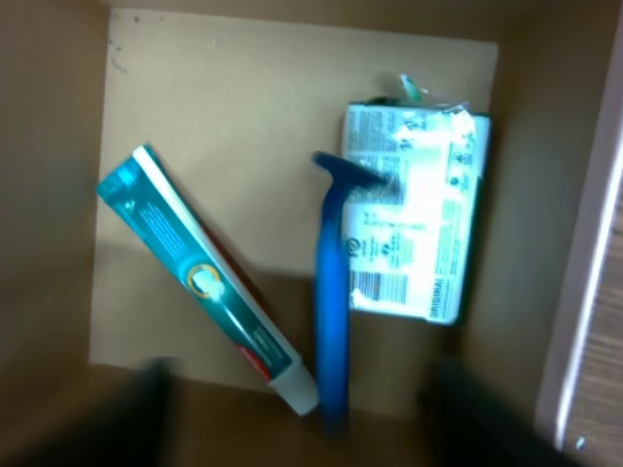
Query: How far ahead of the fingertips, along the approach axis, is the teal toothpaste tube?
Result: 12.0 cm
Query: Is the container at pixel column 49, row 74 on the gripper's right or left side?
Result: left
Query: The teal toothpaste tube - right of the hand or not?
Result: no
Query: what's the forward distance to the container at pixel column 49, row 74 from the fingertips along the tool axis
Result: 10.5 cm
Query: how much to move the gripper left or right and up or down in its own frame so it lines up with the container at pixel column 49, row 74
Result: 9.6 cm left, 5.4 cm up
